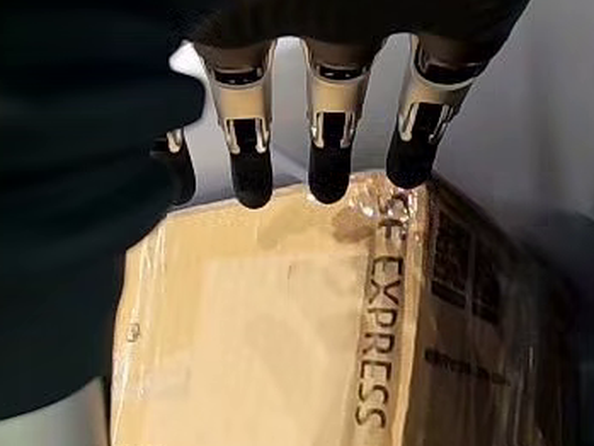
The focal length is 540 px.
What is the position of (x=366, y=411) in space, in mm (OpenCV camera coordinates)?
(23, 61, 167)

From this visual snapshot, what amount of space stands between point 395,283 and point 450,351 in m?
0.035

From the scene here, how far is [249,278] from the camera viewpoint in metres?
0.217

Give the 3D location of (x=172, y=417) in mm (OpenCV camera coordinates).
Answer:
(-53, 83, 222)

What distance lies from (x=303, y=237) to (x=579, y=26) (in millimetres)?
113

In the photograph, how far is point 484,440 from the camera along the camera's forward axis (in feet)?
0.662

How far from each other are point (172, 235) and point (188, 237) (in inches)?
0.50

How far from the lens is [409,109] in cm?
12.8

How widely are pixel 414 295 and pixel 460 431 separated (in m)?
0.057

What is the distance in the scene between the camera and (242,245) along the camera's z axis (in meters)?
0.227

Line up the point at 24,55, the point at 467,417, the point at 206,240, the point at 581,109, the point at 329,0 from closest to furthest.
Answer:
the point at 24,55 → the point at 329,0 → the point at 581,109 → the point at 467,417 → the point at 206,240

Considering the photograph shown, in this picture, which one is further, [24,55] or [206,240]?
[206,240]

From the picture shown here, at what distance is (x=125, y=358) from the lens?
0.858ft

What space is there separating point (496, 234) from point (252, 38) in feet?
0.547

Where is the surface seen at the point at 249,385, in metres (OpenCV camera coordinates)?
(-0.018, 0.062, 0.199)

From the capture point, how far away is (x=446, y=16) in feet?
0.276

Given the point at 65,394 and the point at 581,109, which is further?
the point at 581,109

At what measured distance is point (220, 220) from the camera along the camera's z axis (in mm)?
242

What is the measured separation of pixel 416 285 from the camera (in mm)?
174

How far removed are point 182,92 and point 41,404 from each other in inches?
1.55

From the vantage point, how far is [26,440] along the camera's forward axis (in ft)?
0.199

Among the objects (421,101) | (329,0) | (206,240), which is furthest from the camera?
(206,240)

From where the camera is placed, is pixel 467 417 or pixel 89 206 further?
pixel 467 417
